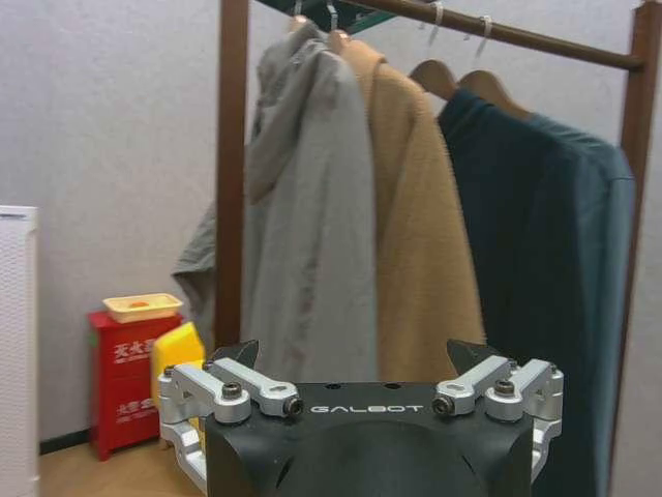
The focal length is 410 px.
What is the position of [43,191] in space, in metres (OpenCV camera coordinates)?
(-1.152, -0.251, 1.615)

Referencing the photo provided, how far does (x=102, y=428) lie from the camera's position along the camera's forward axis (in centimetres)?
167.6

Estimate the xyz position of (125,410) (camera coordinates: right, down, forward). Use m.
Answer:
(-0.886, 0.669, 1.734)

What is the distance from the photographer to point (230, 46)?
46.5cm

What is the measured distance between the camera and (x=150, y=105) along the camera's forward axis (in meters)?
1.835

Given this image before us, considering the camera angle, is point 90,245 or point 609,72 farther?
point 90,245

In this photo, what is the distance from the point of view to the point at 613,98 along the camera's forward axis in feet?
4.808

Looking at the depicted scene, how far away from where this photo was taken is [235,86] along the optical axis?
1.545ft

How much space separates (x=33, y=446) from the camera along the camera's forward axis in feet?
4.528

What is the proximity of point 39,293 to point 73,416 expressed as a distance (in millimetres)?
589

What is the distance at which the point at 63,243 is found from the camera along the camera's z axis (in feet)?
5.532

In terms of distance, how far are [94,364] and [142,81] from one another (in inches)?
49.22

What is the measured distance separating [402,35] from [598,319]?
2.023 metres

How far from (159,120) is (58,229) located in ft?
2.111

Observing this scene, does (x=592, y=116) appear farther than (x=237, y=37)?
Yes

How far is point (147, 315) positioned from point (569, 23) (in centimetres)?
208.6

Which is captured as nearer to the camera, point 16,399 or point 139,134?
point 16,399

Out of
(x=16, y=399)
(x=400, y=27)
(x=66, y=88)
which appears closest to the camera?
(x=16, y=399)

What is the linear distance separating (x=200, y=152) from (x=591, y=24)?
1733 mm

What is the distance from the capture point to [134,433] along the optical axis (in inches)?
69.51

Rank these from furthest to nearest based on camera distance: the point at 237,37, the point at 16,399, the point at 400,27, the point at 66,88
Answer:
the point at 400,27
the point at 66,88
the point at 16,399
the point at 237,37

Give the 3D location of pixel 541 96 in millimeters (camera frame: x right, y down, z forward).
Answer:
(849, -640, 1651)

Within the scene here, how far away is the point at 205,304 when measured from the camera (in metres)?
0.646
